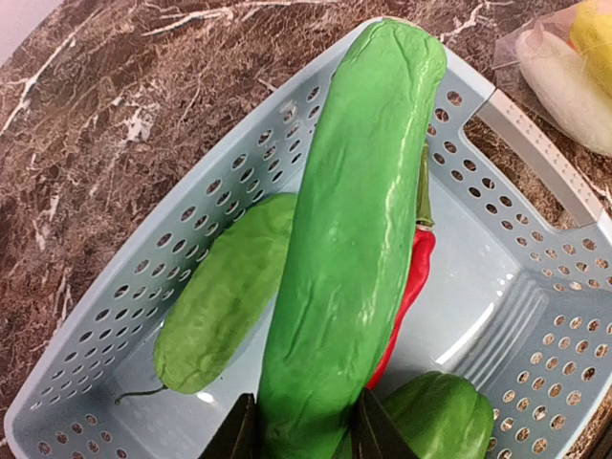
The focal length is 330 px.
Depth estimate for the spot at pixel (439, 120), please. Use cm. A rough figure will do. Roughly 15 cm.
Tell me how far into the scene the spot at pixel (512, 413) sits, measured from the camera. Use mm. It's roughly 140 mm from the lens.
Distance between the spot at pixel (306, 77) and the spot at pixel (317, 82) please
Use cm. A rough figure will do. They're about 1 cm apart.
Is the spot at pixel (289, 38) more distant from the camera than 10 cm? yes
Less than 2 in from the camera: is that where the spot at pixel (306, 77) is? no
